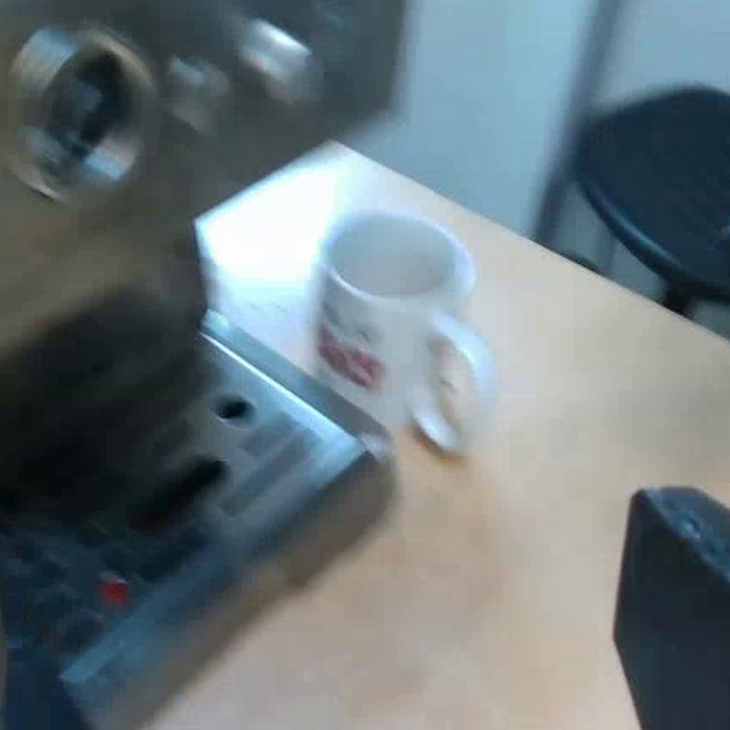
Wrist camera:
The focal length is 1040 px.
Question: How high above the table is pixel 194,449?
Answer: 2.1 inches

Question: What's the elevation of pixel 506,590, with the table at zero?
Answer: 0.0 inches

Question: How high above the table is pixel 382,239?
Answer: 3.2 inches

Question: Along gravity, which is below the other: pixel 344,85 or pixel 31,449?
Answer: pixel 31,449

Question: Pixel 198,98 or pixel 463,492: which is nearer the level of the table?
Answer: pixel 463,492

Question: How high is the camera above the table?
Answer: 16.6 inches

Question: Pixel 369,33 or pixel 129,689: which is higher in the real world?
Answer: pixel 369,33

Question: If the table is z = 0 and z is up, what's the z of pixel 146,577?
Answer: 2.1 inches

